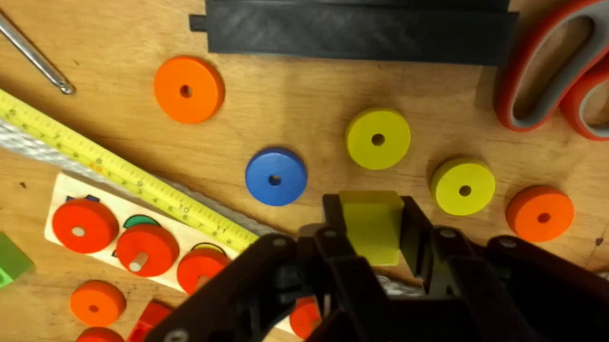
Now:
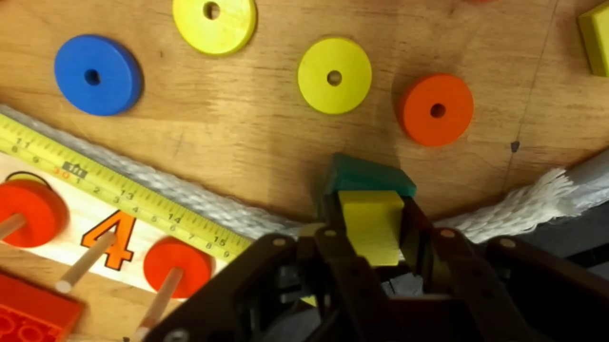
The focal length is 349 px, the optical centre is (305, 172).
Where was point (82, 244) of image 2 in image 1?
hidden
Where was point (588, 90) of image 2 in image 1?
out of view
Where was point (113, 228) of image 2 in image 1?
hidden
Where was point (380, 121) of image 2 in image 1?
[491, 217]
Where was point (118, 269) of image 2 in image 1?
hidden
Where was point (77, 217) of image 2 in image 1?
hidden
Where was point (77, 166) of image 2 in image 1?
hidden
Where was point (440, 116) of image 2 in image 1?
[545, 222]
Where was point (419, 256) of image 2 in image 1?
on the gripper
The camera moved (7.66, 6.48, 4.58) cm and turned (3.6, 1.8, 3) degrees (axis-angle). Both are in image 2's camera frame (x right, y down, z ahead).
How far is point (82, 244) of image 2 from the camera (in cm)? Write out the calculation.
Same point in image 1: hidden, so can't triangulate
Estimated depth ≈ 19.6 cm
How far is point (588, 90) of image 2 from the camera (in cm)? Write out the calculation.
Same point in image 1: out of view, so can't triangulate
Estimated depth ≈ 18.0 cm
